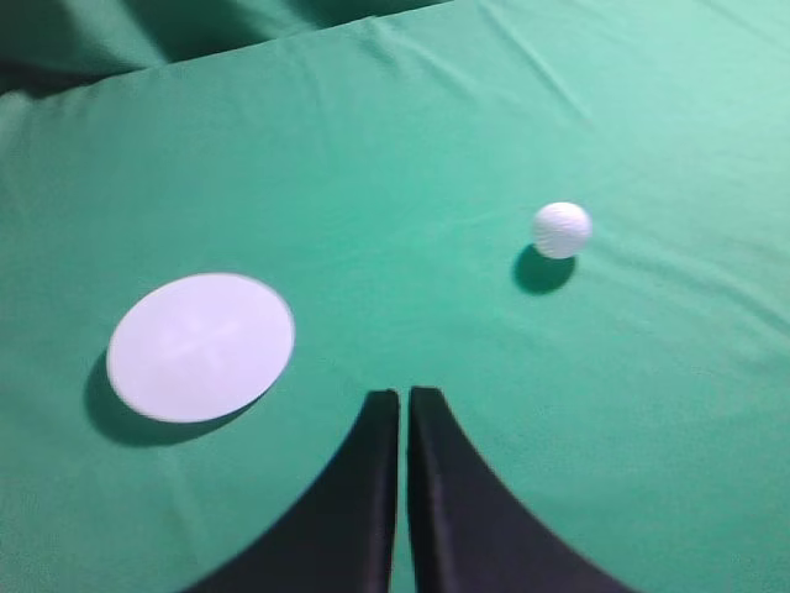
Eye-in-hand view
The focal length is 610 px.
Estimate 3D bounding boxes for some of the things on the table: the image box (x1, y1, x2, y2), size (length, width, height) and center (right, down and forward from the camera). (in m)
- white ball: [533, 203, 591, 259]; [0.038, 0.025, 0.040]; [0.118, -0.042, 0.430] m

